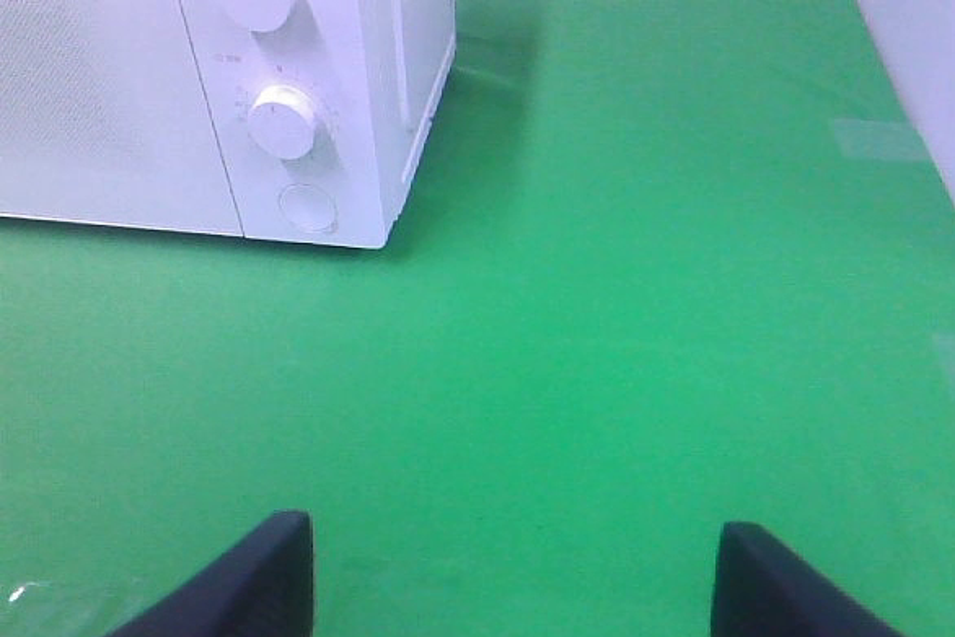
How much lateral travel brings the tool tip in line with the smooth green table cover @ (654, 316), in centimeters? right by 9.1 cm
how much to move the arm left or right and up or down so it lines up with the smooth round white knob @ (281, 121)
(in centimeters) left by 12.2 cm / up by 3.6 cm
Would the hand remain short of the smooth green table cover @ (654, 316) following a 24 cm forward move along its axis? yes
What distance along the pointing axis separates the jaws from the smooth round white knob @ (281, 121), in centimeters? around 35.9 cm
